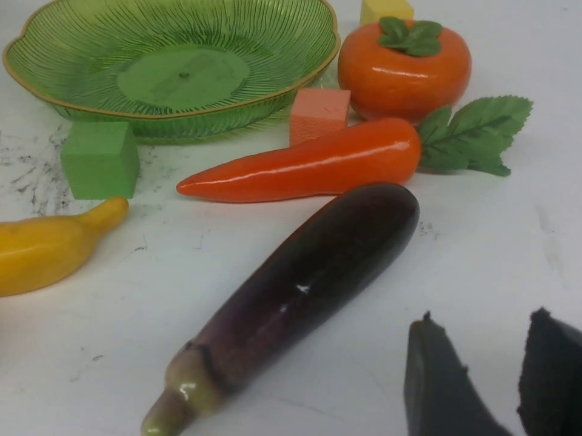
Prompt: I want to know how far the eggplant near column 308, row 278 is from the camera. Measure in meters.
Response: 0.24

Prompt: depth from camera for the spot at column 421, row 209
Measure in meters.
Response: 0.33

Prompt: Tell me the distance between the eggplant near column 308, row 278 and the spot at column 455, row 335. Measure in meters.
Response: 0.08

